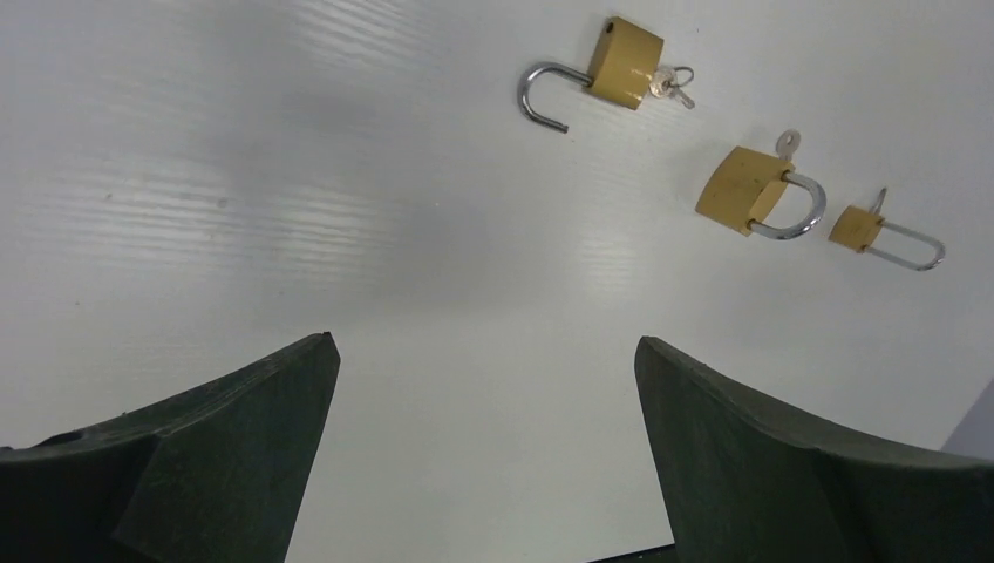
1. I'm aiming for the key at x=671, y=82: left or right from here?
Going by the photo, right.
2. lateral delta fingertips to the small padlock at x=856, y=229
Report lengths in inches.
Something like 10.7 in right.
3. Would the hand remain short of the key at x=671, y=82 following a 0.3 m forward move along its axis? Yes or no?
No.
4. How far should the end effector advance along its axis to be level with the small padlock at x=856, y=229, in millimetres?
197 mm along the approach axis.
